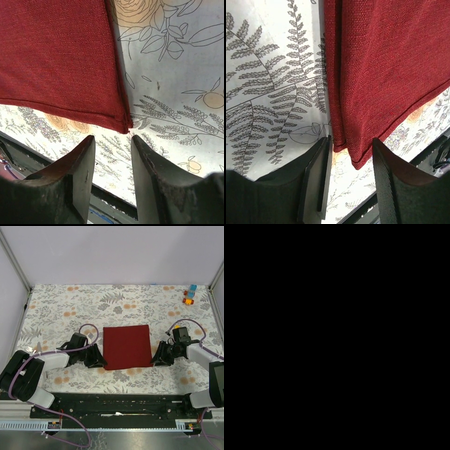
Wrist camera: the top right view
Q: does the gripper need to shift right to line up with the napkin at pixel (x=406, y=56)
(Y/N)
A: Y
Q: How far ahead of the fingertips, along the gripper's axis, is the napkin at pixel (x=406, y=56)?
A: Approx. 6.7cm
